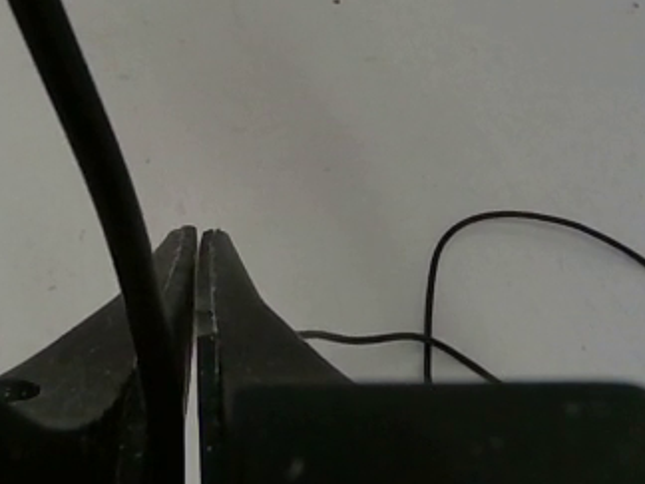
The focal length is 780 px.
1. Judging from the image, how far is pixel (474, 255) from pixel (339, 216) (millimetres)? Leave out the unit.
72
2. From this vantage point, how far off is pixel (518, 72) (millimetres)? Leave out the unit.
478
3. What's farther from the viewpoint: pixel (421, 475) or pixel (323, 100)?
pixel (323, 100)
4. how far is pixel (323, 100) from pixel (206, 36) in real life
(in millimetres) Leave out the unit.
89
